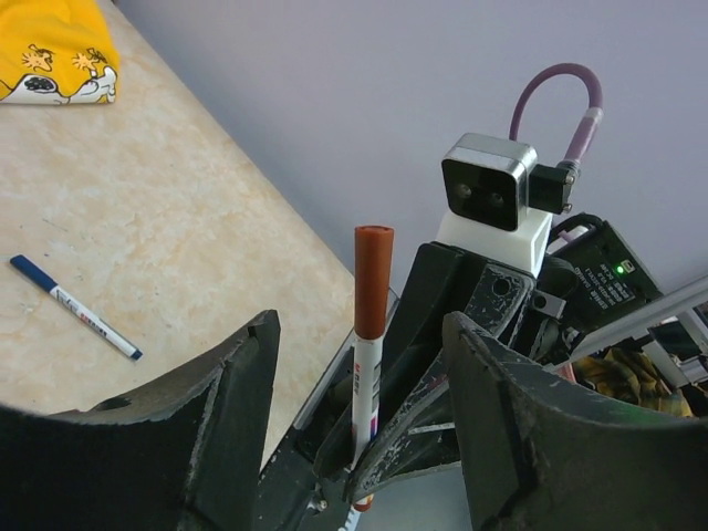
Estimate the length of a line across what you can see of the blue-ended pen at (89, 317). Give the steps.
Physical size ≈ 14.1 cm
Endpoints: (13, 256), (138, 357)
Size in the image = sqrt((138 - 13)^2 + (357 - 256)^2) = 161 px
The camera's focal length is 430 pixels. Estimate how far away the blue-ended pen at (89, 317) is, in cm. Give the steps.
Depth = focal length * physical size / size in the image = 430 * 14.1 / 161 = 37.7 cm
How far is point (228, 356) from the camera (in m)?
0.102
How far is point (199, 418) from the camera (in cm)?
7.8
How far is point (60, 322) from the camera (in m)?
0.391
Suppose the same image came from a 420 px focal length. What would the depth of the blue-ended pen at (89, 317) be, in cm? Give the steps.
Depth = focal length * physical size / size in the image = 420 * 14.1 / 161 = 36.8 cm
